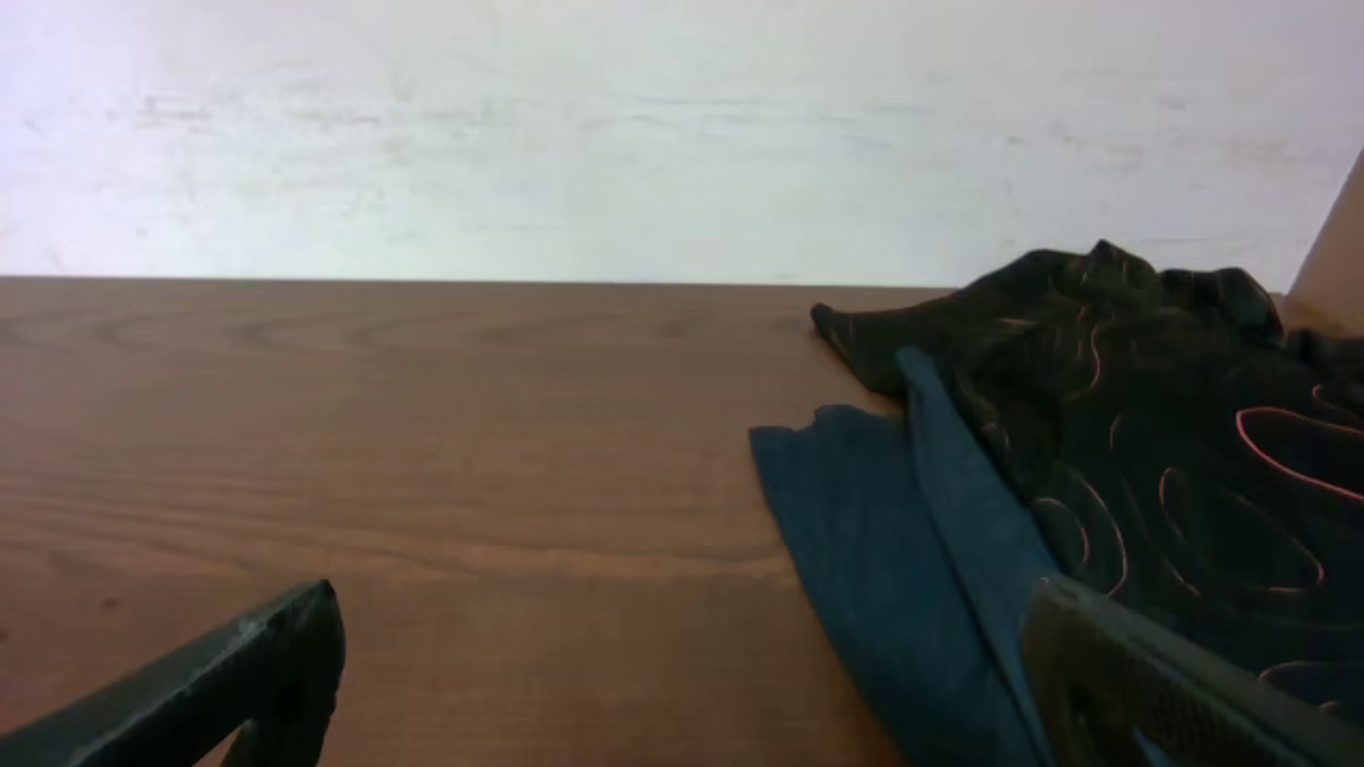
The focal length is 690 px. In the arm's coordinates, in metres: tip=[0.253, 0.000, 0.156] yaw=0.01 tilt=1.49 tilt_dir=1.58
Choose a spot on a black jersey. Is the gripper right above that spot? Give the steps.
Black jersey: at (1151, 405)
Where the gripper would land: below the picture
Error right in the picture ≈ 0.228 m
Error up in the picture ≈ 0.221 m
Picture right, in the arm's axes = (cos(yaw), sin(yaw)) = (cos(0.01), sin(0.01)) = (1.000, 0.010)
Picture up, in the arm's axes = (-sin(yaw), cos(yaw)) = (-0.010, 1.000)
Move = error right · picture right + error up · picture up = 0.228 · (1.000, 0.010) + 0.221 · (-0.010, 1.000) = (0.226, 0.223) m
Target = tip + move = (0.253, 0.000) + (0.226, 0.223) = (0.479, 0.223) m
Distance to move = √(0.226² + 0.223²) = 0.317 m
Lined up (within 0.02 m)? 0.317 ≥ 0.02, so no
